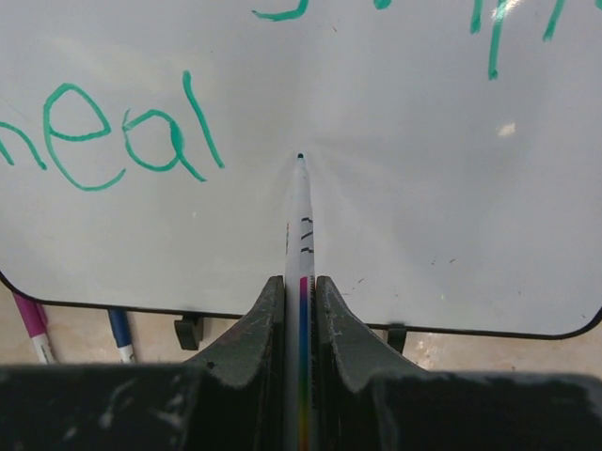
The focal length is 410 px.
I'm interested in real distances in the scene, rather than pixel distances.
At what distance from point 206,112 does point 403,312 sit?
0.18 metres

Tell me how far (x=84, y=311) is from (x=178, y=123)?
0.713 feet

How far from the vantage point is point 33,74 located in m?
0.19

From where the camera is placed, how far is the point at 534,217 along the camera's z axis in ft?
0.68

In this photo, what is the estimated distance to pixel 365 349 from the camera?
8.1cm

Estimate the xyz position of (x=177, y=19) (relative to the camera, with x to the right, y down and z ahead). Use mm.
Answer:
(-49, -82, 163)

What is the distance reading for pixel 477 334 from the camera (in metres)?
0.28

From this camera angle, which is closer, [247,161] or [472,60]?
[472,60]

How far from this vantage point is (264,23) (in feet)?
0.53

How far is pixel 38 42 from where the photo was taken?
0.18 m

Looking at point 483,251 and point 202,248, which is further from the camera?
point 202,248

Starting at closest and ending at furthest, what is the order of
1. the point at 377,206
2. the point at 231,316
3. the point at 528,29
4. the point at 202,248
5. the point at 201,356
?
the point at 201,356 < the point at 528,29 < the point at 377,206 < the point at 202,248 < the point at 231,316

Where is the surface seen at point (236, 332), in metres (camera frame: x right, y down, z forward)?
(-0.014, 0.024, 0.090)

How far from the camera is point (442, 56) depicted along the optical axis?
160mm

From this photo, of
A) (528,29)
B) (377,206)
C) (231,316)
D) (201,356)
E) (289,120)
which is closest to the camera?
(201,356)

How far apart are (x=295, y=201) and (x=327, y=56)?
0.06m

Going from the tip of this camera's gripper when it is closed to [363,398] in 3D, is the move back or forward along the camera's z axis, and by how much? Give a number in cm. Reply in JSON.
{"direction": "back", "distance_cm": 11.7}

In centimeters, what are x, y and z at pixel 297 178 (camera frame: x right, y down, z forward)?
(-0.1, -2.0, 17.6)

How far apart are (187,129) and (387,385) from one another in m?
0.19

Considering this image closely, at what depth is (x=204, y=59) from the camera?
17.3 cm

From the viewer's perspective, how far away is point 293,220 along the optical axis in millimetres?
157

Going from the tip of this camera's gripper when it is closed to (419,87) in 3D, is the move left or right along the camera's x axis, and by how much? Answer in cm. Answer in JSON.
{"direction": "right", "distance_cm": 4.8}

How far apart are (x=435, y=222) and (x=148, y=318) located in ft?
0.78

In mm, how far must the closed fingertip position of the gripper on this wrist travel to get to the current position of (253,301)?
144

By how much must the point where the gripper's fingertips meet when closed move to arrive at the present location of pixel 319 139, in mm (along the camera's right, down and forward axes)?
(7, -62, 44)

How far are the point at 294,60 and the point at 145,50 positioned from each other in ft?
0.21

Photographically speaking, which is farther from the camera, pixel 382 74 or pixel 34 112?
pixel 34 112
